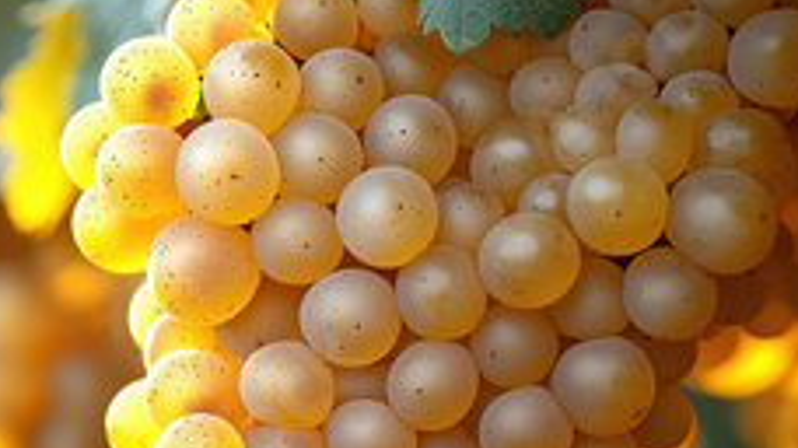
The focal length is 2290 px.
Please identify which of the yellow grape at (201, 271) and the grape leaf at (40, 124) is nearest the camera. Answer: the yellow grape
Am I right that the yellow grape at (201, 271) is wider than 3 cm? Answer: no
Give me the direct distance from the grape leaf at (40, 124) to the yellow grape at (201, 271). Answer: roughly 114 mm
